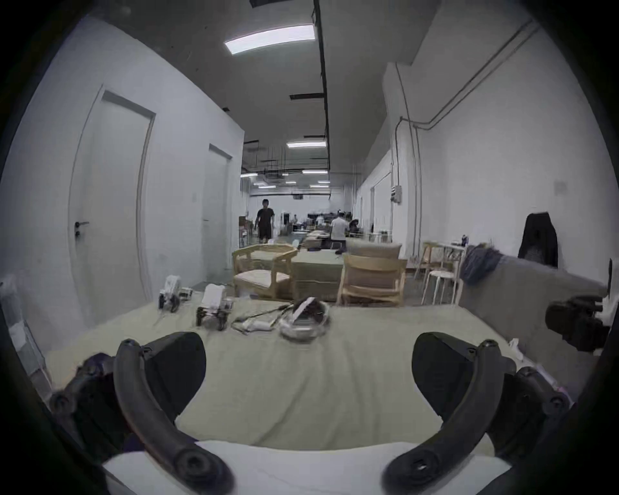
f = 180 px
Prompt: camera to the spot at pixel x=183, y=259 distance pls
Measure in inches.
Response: 85.1 inches.

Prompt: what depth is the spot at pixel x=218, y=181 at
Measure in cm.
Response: 293.4 centimetres.

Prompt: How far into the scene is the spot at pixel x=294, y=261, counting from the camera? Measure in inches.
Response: 83.4 inches.

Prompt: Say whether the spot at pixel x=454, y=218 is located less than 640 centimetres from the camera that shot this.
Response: Yes.

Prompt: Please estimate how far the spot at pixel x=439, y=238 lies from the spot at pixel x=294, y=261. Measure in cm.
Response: 296.8 centimetres.

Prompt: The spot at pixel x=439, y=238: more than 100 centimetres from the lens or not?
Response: Yes.

